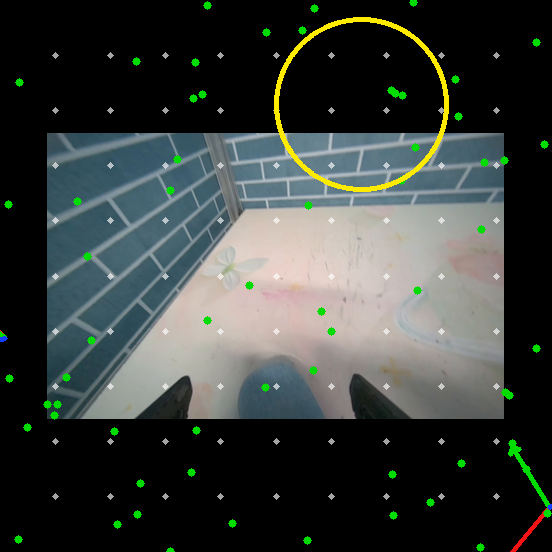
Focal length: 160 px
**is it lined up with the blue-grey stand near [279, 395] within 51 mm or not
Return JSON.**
{"value": true}

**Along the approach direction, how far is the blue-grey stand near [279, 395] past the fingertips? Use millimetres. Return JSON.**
{"value_mm": 15}

